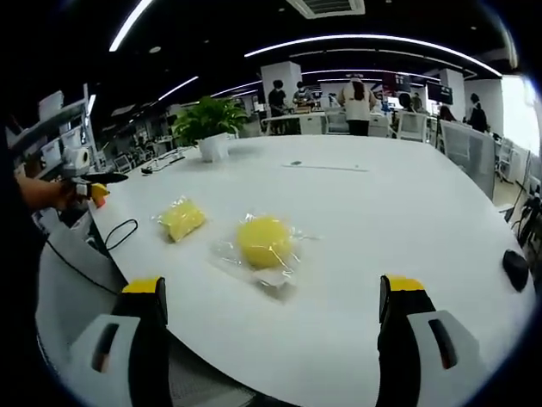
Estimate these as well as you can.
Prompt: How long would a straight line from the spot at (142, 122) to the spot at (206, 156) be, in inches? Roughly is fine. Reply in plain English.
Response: Straight-line distance, the spot at (142, 122) to the spot at (206, 156): 232 inches.

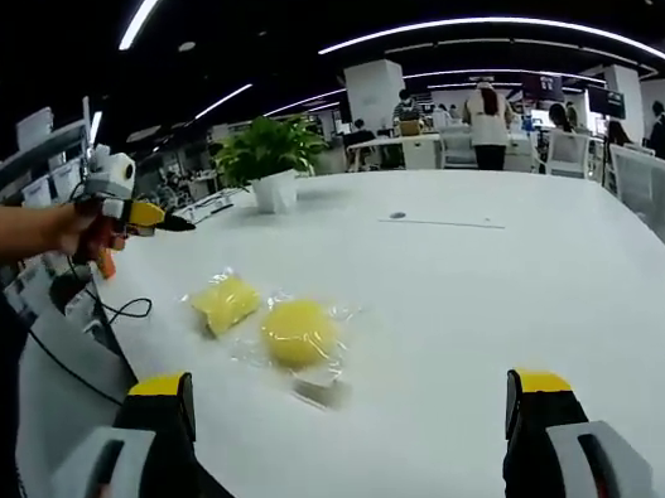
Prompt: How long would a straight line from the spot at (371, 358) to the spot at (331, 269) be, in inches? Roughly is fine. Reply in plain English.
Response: Straight-line distance, the spot at (371, 358) to the spot at (331, 269): 8 inches.

